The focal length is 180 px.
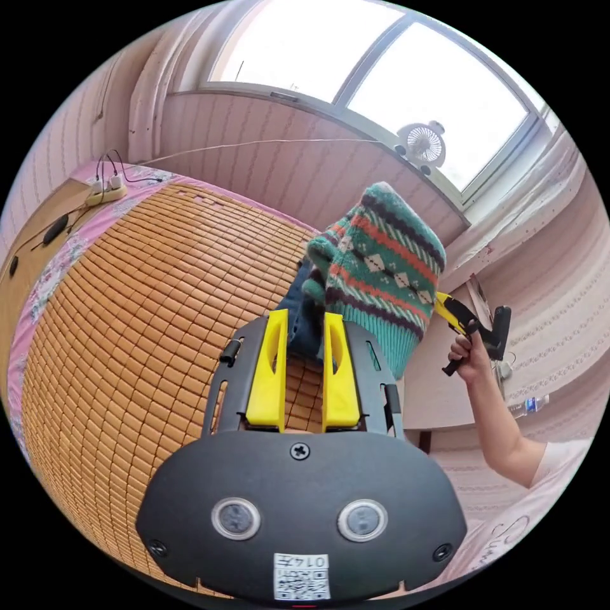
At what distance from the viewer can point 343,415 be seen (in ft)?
0.206

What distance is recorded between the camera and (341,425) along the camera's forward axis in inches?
2.42

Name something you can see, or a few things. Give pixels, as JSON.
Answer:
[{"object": "bamboo mat", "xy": [127, 305]}]

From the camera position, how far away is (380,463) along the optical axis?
0.134 feet

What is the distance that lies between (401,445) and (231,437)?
5.7 cm

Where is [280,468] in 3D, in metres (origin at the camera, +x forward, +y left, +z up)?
(0.040, 0.008, -0.046)

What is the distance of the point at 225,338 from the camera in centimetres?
41.3

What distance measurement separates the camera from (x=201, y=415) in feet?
1.019

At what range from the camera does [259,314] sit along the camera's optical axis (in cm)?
47.7

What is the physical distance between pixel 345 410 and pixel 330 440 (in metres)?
0.018

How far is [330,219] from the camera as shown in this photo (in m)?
1.247

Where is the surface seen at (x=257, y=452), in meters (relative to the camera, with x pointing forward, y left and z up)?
(0.044, 0.016, -0.044)

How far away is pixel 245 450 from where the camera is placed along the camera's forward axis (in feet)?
0.145
